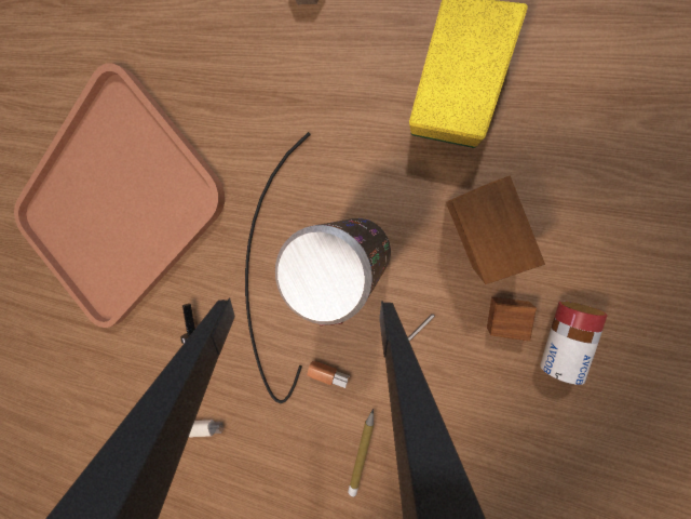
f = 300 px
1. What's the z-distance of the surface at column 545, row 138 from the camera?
25.2 cm, roughly.
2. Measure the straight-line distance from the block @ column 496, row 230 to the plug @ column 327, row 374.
About 22.2 cm, straight-line.
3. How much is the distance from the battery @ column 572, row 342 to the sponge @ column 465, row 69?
Somewhere around 22.9 cm.
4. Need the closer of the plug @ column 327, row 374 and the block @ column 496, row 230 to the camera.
Closer: the block
